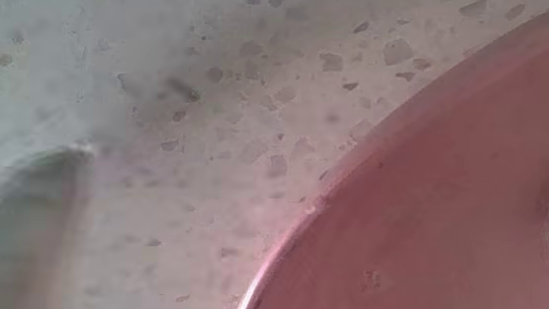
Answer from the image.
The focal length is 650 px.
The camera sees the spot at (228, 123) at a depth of 0.125 m.
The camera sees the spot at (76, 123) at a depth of 0.126 m.
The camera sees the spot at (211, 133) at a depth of 0.126 m.
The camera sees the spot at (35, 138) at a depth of 0.128 m.
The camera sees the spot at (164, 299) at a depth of 0.153 m.
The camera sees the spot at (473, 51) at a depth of 0.116 m.
